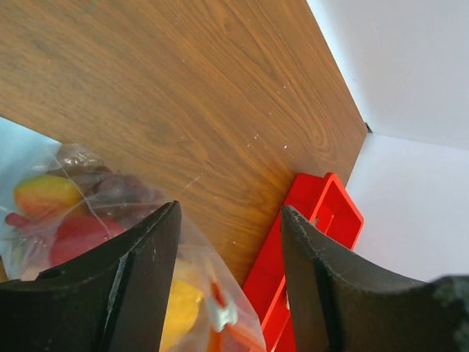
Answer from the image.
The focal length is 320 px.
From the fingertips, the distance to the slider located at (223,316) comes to 0.048 meters.
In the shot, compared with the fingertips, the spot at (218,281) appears lower.
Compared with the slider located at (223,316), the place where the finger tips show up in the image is higher.
